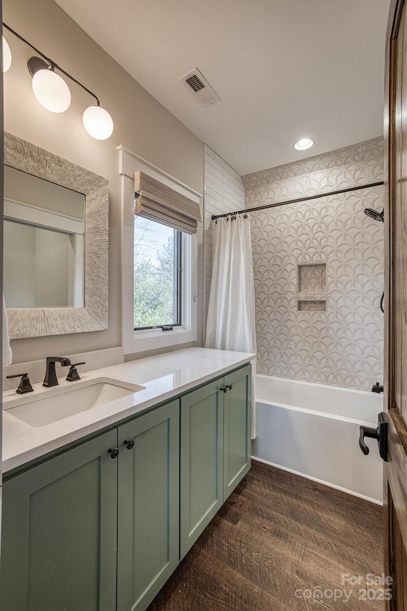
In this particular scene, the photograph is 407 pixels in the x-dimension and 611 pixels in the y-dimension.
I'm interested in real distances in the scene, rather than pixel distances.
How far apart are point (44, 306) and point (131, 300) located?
1.72 ft

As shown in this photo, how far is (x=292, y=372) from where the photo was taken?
265 centimetres

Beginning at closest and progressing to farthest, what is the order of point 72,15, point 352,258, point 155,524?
point 155,524 → point 72,15 → point 352,258

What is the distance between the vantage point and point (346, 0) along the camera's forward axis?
1.25 meters

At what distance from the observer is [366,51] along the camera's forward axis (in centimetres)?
148

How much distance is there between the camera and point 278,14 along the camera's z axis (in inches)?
51.6

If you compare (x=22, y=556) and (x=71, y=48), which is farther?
(x=71, y=48)

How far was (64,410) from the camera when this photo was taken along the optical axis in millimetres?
1138

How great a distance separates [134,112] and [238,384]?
1862 mm

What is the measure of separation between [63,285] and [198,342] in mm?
1285

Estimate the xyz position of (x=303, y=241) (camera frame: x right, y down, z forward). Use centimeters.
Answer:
(101, -64, 263)

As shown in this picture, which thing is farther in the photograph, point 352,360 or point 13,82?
point 352,360

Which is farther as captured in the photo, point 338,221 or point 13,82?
point 338,221

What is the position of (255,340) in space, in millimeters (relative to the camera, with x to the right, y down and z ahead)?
(428, 291, 2160)

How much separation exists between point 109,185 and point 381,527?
8.34ft

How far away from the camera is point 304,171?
263cm

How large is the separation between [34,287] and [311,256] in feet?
7.68

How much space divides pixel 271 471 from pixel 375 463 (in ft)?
2.40

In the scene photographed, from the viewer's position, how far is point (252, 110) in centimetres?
194

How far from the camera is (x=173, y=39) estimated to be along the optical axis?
4.63ft

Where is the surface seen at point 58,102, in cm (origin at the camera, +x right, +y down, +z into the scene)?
(-63, -88, 114)

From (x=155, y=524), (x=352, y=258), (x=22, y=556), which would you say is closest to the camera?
(x=22, y=556)

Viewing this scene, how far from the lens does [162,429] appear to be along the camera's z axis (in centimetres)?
108
